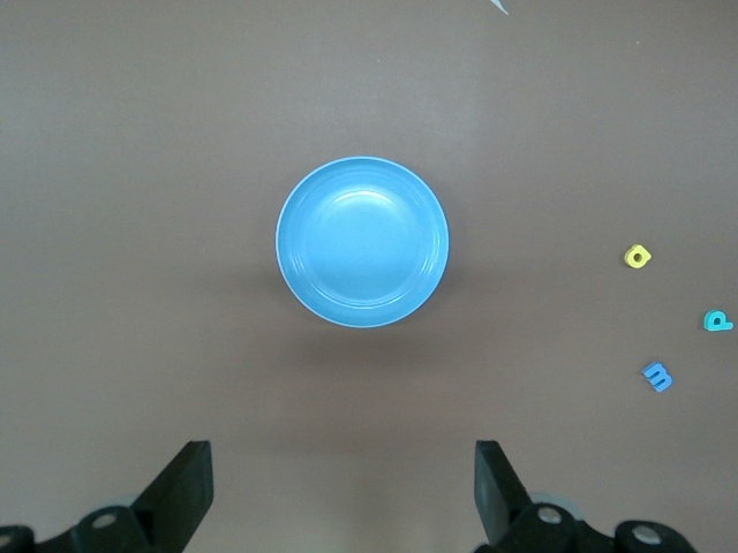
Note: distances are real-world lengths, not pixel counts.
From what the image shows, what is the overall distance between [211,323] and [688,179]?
0.60 meters

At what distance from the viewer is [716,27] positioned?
485 millimetres

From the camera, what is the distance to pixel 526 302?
0.55 metres

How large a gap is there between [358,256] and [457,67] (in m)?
0.24

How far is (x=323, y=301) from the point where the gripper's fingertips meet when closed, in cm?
37.4

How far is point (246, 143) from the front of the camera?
51.0 centimetres

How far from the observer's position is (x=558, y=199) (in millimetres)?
524

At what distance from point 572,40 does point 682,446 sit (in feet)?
1.75

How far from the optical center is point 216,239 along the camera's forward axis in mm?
533

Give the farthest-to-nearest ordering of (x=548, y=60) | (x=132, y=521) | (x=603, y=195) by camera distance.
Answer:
(x=603, y=195) > (x=548, y=60) > (x=132, y=521)

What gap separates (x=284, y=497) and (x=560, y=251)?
486 mm

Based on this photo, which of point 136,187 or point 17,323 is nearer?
point 136,187

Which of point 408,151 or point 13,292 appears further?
point 13,292

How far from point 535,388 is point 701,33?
0.45 metres

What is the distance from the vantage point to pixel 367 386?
1.882ft

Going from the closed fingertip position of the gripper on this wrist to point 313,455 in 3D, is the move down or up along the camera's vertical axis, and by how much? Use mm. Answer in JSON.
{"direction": "down", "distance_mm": 170}

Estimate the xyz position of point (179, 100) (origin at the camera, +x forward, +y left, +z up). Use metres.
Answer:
(0.500, 0.218, 0.204)

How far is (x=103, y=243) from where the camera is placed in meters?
0.53

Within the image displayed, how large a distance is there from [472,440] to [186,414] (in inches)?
14.87

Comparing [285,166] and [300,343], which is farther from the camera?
[300,343]

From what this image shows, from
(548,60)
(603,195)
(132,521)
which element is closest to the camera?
(132,521)

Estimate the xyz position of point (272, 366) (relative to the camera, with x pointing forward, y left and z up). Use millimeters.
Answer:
(568, 127, -109)

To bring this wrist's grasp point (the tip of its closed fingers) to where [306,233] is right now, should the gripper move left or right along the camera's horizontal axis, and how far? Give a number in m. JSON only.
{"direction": "left", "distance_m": 0.067}

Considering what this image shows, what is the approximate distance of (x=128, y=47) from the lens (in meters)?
0.49

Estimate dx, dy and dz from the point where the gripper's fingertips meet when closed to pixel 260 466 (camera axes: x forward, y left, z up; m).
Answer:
(0.434, 0.141, -0.186)

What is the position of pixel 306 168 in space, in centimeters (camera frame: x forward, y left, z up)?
(51.6, 7.7, 13.0)

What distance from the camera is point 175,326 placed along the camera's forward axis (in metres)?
0.56
